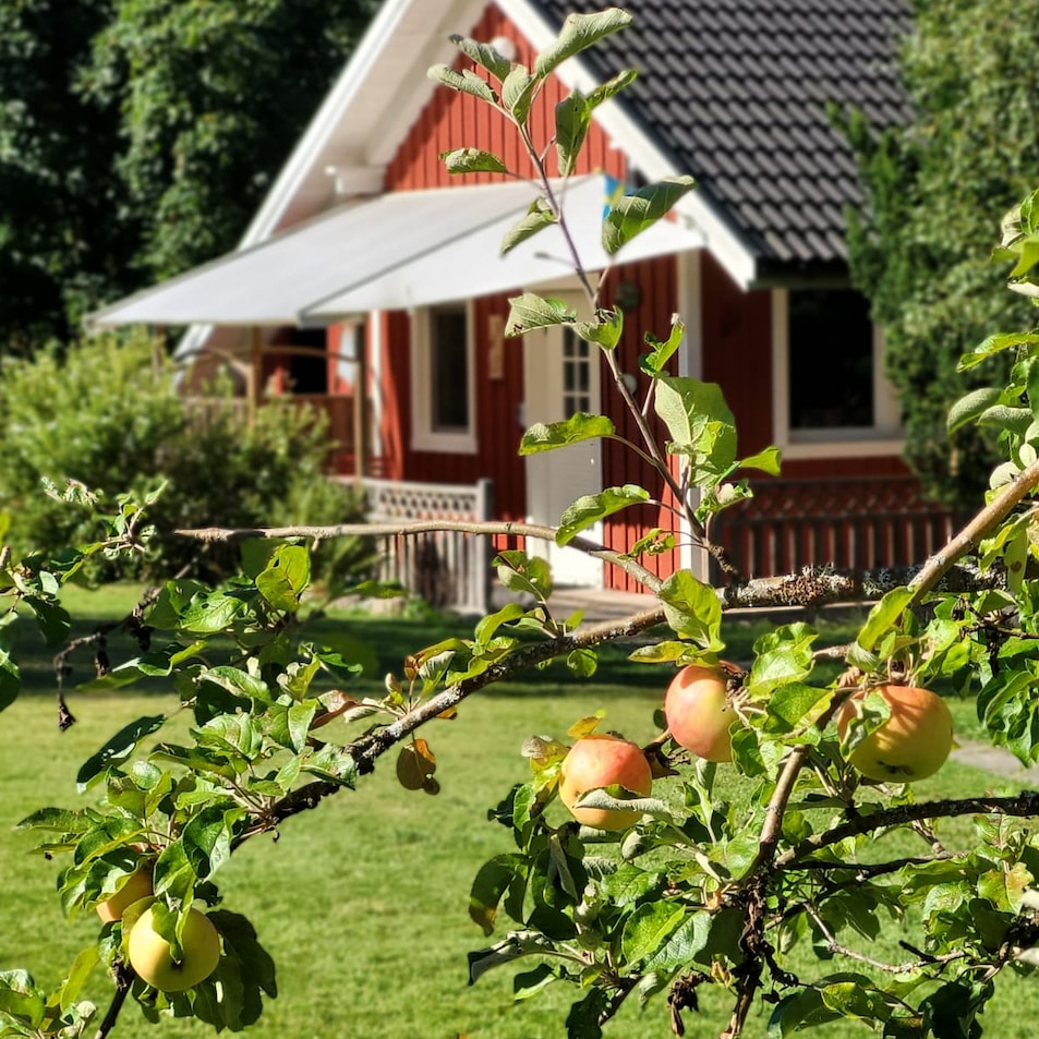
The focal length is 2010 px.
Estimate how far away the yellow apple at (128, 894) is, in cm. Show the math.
Edge pixels: (100, 920), (152, 876)
Physical size ≈ 6.9 cm
Size in pixels = sqrt((152 - 100)^2 + (920 - 876)^2) = 68 px
Depth = focal length * physical size / size in pixels = 2010 * 6.9 / 68 = 204.0 cm
